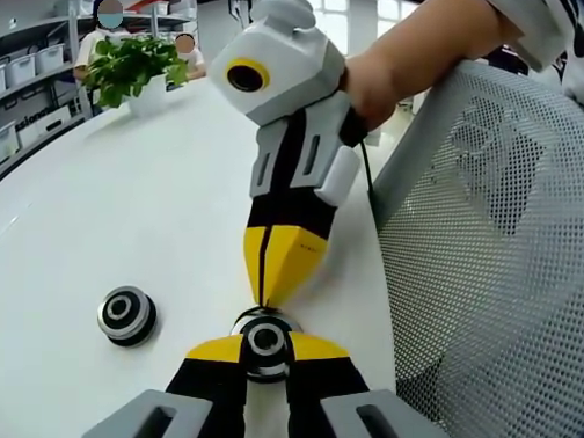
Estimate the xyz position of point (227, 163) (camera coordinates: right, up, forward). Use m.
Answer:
(-0.086, 0.075, 0.318)

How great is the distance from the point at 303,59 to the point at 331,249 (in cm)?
14.3

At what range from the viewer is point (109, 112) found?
85.0cm

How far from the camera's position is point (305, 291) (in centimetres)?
16.6

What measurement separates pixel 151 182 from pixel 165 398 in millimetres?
298

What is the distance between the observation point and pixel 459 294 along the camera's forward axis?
0.14 metres

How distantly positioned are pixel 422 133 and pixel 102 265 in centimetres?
33.7

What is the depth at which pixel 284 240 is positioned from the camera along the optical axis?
12.5cm

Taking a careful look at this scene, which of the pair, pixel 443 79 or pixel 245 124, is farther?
pixel 245 124

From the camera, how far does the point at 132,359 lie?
4.46 inches

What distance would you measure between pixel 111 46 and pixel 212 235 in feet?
2.57

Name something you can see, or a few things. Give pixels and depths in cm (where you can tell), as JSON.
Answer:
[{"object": "wheel", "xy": [265, 338], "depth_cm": 12.3}, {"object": "mesh chair", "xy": [491, 290]}]

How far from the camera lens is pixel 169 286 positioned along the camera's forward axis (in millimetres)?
163

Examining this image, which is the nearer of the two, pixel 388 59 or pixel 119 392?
pixel 119 392

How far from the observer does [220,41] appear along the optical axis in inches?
146.38

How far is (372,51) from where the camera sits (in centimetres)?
17.3

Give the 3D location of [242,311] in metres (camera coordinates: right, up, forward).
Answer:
(-0.032, -0.060, 0.151)

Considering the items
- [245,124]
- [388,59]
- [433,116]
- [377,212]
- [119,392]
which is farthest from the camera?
[245,124]
